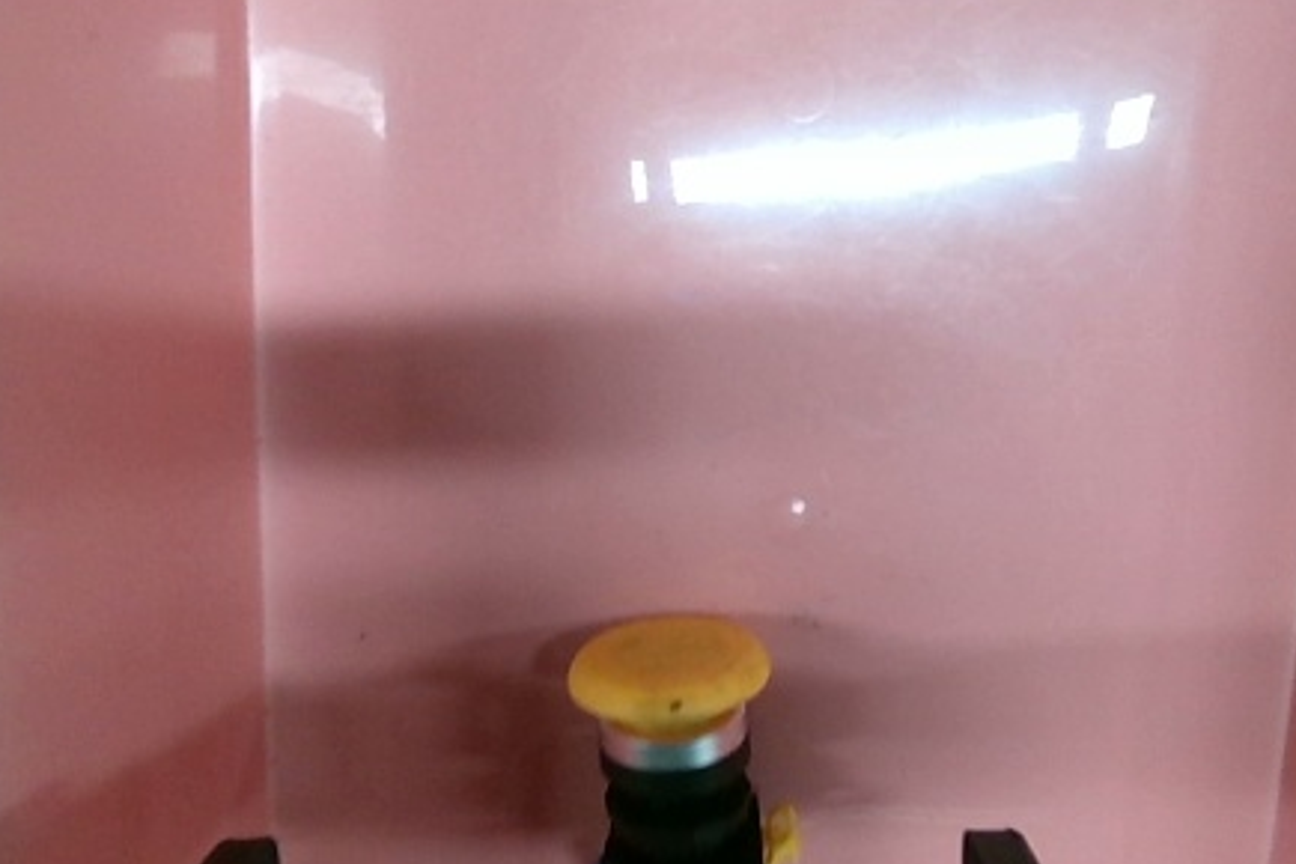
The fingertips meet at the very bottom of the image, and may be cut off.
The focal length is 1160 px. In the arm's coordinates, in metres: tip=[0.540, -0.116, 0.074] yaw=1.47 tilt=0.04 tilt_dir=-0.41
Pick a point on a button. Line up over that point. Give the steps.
Button: at (680, 853)
Going straight down, the gripper lands at: (642, 728)
Error right in the picture ≈ 0.006 m
Error up in the picture ≈ -0.029 m
Picture right, in the arm's axes = (cos(yaw), sin(yaw)) = (cos(1.47), sin(1.47)) = (0.101, 0.995)
Picture up, in the arm's axes = (-sin(yaw), cos(yaw)) = (-0.995, 0.101)
Move = error right × picture right + error up × picture up = 0.006 × (0.101, 0.995) + (-0.029) × (-0.995, 0.101) = (0.029, 0.003) m
New position = tip + move = (0.540, -0.116) + (0.029, 0.003) = (0.569, -0.113) m
Distance to move = √(0.029² + 0.003²) = 0.029 m
Lined up already (within 0.02 m)? 0.029 ≥ 0.02, so no
